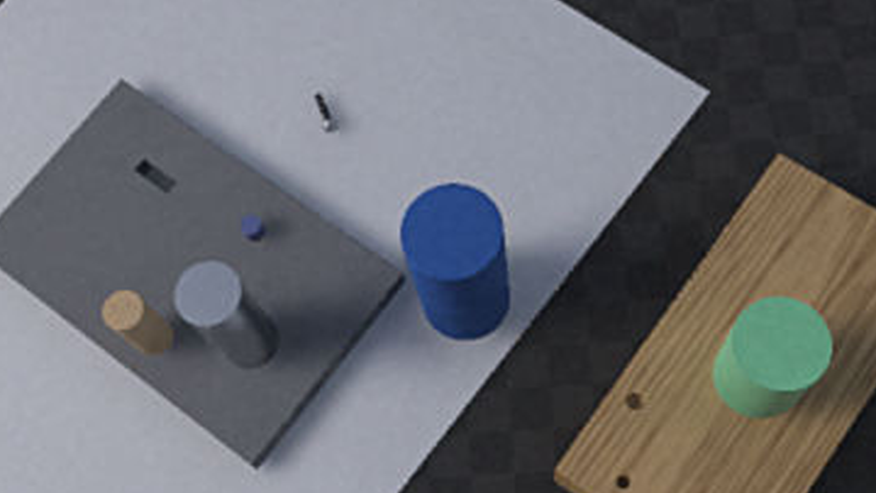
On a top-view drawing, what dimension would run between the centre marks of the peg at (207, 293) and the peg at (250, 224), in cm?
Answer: 5.1
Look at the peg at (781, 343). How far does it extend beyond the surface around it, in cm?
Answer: 4.6
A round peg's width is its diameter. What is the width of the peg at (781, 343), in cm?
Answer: 3.5
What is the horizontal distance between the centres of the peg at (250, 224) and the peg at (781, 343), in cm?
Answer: 22.5
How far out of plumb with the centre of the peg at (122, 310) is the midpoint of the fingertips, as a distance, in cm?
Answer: 19.6
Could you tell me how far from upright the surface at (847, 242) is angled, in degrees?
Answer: 90
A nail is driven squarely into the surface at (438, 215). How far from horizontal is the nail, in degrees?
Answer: 90
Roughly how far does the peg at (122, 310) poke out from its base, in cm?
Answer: 3.9
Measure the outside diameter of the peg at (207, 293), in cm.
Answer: 2.6
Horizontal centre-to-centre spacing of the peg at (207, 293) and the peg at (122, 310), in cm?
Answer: 4.3
